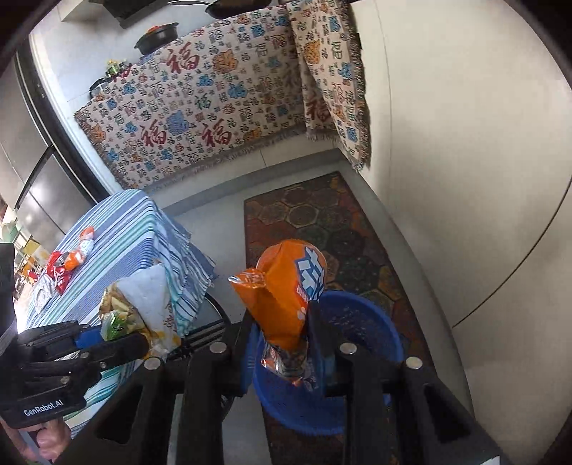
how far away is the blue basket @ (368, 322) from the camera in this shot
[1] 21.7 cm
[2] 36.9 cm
2
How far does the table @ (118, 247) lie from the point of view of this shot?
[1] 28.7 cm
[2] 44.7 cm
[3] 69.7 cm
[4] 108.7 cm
1
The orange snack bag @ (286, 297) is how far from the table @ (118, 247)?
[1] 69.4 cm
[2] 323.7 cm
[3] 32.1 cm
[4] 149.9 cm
3
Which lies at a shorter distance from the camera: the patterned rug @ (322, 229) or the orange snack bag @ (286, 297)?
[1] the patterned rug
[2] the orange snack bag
2
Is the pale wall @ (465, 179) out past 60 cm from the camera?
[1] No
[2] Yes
1
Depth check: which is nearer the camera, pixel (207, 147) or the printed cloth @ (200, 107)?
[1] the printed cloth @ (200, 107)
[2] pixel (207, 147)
1
